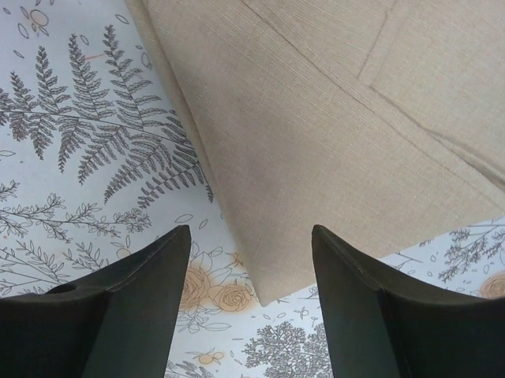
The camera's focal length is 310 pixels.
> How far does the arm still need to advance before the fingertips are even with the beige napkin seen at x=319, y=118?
3.2in
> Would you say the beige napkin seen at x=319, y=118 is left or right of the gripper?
right
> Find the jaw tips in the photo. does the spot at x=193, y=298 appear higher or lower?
lower
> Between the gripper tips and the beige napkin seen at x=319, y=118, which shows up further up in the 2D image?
the beige napkin seen at x=319, y=118
